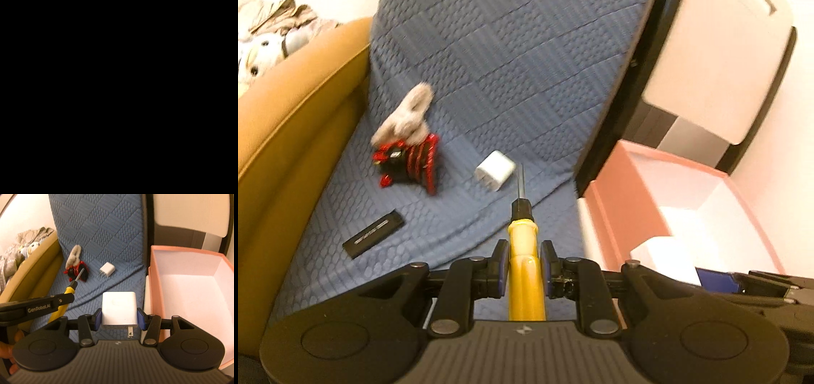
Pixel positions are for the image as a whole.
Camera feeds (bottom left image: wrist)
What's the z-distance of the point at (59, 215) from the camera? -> The camera sees the point at (59, 215) at a depth of 12.4 in.
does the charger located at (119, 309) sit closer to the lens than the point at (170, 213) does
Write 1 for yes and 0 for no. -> 1
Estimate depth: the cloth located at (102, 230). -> In this image, the depth of the cloth located at (102, 230) is roughly 13.7 in.
